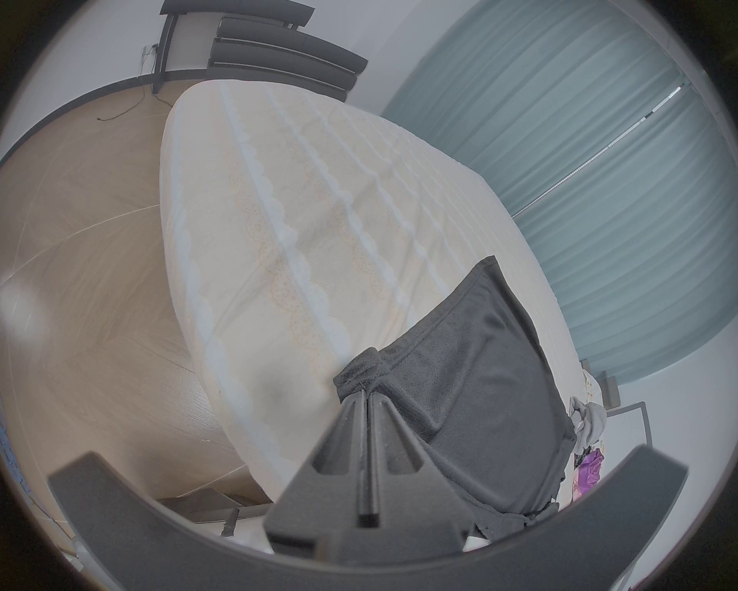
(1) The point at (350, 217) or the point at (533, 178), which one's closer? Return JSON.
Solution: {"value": "point at (350, 217)"}
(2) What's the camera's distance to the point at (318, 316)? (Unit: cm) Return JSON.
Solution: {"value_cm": 13.5}
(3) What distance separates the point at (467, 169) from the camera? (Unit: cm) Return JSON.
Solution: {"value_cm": 85.0}
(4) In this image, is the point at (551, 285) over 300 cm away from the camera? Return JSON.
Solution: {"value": false}
